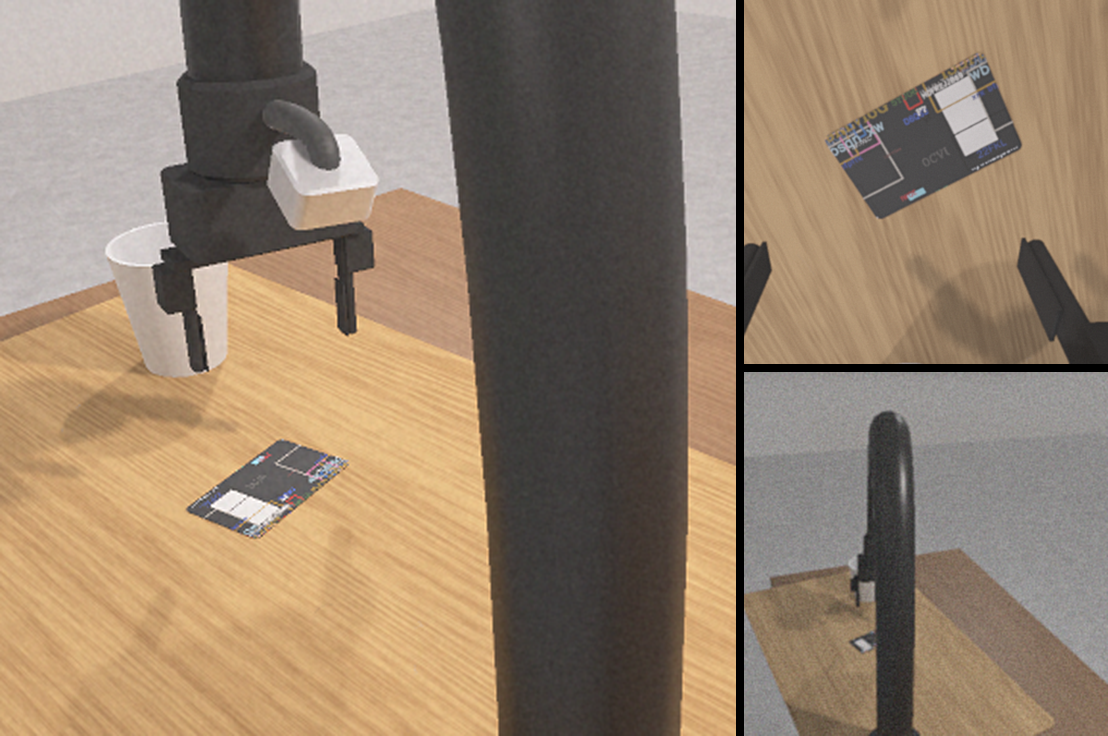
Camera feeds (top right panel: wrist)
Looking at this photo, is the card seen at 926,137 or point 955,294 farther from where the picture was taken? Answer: Point 955,294.
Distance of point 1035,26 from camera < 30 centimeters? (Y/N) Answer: Y.
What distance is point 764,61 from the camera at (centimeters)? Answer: 17.1 centimeters.
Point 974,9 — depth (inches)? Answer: 6.8 inches.
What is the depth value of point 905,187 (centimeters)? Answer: 20.4 centimeters.
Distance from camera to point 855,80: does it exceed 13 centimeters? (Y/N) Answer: Y.
